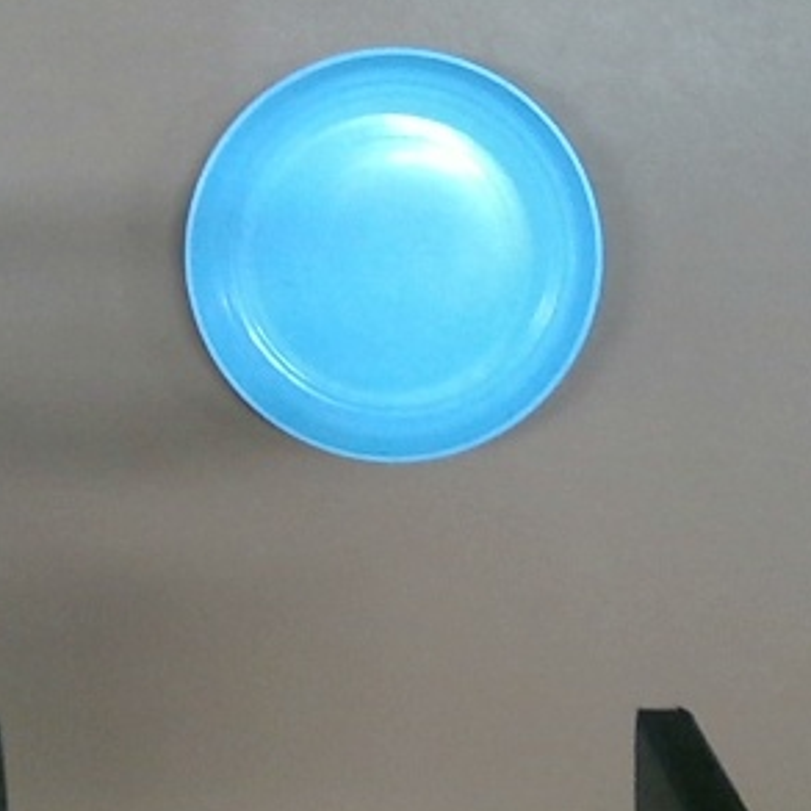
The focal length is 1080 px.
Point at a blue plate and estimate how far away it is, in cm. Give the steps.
Position in the image: (394, 222)
Edges: (186, 256), (602, 256)
Span in pixels = 602 − 186 = 416 px
Actual span ≈ 19.9 cm
Distance = focal length × actual span / span in pixels = 1080 × 19.9 / 416 = 51.7 cm
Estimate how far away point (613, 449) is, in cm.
55.0
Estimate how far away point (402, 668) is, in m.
0.578
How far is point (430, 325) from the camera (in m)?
0.533
